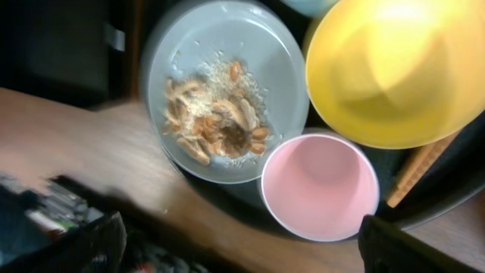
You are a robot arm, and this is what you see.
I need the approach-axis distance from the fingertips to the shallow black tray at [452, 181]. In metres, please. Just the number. 0.100
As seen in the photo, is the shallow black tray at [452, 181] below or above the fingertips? above
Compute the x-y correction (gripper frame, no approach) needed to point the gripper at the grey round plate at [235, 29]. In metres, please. left 0.007, up 0.066
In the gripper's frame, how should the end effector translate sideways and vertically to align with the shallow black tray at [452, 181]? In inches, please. right 7.0, down 1.9
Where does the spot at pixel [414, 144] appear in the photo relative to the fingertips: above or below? above
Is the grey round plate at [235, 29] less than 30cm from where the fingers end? yes
